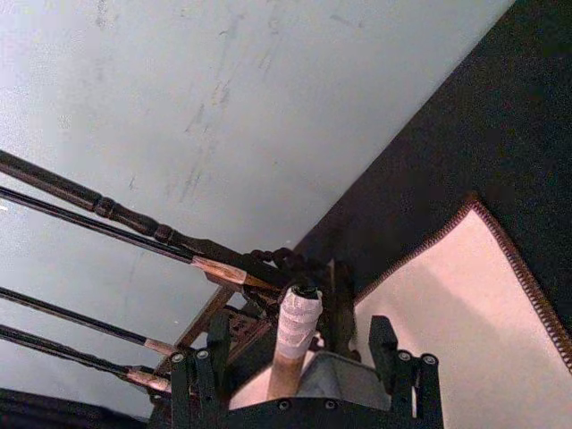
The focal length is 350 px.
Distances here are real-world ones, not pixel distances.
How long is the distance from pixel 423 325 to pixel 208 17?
292mm

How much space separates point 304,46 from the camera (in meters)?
0.310

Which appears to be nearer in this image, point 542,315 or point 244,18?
point 542,315

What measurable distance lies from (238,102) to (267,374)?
28.4 cm

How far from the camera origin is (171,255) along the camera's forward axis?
0.235 metres

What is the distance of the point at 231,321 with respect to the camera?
305 millimetres

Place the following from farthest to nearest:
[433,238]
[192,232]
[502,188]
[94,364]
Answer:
[192,232] → [94,364] → [433,238] → [502,188]

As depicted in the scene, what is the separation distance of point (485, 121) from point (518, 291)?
129 millimetres

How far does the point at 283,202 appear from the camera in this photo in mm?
430

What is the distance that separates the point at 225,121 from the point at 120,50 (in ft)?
0.372

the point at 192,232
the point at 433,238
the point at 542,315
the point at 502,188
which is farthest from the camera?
the point at 192,232

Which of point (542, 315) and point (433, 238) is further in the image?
point (433, 238)

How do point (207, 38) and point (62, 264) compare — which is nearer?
point (207, 38)

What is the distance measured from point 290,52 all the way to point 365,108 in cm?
9.1

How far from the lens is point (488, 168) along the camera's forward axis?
0.226 meters

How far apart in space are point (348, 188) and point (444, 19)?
0.614ft

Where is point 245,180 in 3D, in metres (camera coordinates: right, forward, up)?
(-0.045, 0.410, 0.040)

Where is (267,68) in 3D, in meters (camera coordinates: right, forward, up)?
(-0.015, 0.324, 0.135)

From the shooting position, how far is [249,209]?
0.440 metres

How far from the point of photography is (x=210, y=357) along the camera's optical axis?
13.9 centimetres

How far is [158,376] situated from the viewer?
38.7 centimetres

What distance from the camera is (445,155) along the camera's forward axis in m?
0.270

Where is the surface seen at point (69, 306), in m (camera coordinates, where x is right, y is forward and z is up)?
(-0.379, 0.616, -0.161)
